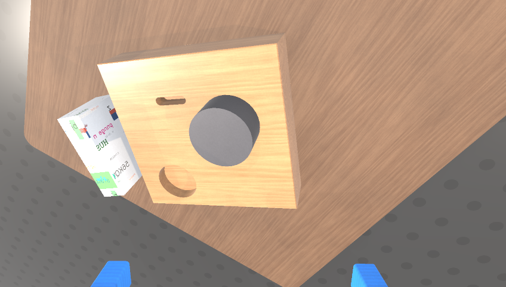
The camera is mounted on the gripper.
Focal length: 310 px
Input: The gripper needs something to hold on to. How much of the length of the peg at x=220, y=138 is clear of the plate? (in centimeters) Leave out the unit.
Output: 1.8
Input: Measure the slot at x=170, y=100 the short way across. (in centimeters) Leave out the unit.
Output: 0.5
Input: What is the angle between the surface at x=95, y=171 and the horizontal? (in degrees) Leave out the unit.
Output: 0
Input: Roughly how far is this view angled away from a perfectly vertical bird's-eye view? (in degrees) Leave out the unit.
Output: 34
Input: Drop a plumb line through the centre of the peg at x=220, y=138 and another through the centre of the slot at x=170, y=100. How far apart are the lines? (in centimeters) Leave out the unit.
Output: 3.9
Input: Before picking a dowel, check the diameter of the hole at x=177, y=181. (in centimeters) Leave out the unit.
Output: 2.9
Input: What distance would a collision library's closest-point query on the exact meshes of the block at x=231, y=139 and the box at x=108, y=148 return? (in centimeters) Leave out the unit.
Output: 1.1
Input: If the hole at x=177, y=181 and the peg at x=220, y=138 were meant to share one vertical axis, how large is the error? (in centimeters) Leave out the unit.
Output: 6.7
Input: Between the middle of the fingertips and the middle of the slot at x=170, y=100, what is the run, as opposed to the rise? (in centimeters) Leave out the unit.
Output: 7.5
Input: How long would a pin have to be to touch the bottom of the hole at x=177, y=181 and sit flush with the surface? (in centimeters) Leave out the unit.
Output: 0.9
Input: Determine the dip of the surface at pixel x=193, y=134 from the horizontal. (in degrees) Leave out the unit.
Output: 0
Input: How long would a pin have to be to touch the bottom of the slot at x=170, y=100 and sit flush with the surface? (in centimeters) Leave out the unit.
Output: 1.0
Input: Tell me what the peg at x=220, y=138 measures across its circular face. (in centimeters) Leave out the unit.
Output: 3.7
